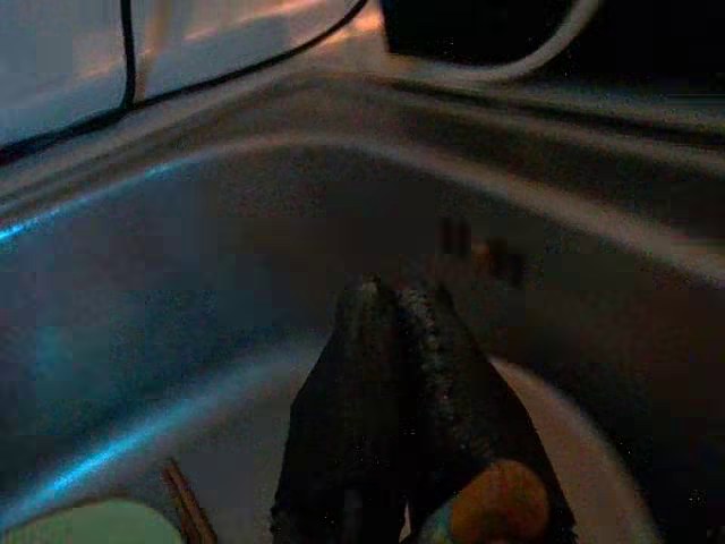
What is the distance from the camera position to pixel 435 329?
7.2 cm

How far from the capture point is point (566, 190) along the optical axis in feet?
0.478

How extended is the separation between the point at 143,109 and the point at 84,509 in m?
0.262

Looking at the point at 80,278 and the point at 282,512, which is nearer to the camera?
the point at 282,512

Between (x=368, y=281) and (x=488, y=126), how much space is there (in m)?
0.132

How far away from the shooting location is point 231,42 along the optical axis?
34.3 cm

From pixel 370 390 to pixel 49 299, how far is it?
26.4 centimetres

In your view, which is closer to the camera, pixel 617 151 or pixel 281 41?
pixel 617 151

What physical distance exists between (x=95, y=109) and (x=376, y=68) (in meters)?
0.195

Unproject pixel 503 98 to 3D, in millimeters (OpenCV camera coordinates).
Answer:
(62, -74, 200)

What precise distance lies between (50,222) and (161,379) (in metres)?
0.122

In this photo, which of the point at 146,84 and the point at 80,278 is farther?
the point at 146,84

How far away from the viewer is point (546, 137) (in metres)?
0.170

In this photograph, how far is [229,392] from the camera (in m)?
0.313

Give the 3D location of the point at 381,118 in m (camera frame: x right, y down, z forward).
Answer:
(0.009, -0.073, 0.225)

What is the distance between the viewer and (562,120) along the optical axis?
174 mm

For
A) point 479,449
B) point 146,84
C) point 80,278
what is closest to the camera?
point 479,449

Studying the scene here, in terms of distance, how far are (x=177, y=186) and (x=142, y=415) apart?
0.156 metres

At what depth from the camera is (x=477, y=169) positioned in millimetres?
170

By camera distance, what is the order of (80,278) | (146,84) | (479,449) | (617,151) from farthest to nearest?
(146,84), (80,278), (617,151), (479,449)

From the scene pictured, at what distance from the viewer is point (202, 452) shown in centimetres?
29.3

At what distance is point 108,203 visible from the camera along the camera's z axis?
25.7 cm

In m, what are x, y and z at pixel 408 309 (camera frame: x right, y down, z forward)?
(0.008, 0.007, 0.078)
